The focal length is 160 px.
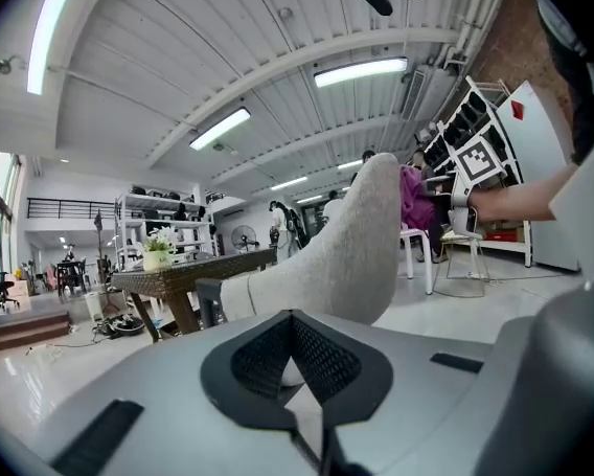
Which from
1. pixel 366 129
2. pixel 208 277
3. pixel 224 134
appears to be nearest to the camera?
pixel 208 277

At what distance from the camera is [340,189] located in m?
5.500

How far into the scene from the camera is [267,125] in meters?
2.612

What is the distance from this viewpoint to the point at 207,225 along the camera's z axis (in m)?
3.500

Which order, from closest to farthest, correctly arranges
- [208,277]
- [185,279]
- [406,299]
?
[185,279], [208,277], [406,299]

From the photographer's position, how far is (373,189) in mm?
195

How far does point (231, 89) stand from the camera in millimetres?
1538

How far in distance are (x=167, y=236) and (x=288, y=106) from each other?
2.845 meters

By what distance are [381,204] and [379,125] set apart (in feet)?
12.755

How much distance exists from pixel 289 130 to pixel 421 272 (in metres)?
3.438

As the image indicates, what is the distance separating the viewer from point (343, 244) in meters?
0.185

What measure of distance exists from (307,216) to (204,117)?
4731 mm

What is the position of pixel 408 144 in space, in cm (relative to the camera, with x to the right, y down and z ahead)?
(356.4, -291.0, 400.3)

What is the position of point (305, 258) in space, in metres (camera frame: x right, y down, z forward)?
(0.010, 0.025, 0.185)

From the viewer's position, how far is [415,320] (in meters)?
0.906

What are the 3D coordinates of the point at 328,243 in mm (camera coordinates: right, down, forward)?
(37, 6, 184)

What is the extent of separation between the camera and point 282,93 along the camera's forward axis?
1932 millimetres

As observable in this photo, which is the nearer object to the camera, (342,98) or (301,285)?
(301,285)

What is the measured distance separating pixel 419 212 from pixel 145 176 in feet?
14.778

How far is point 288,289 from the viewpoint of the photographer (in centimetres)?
18.3

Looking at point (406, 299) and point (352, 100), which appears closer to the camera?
point (406, 299)

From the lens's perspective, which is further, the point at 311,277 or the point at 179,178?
the point at 179,178

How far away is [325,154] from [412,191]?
4575 millimetres
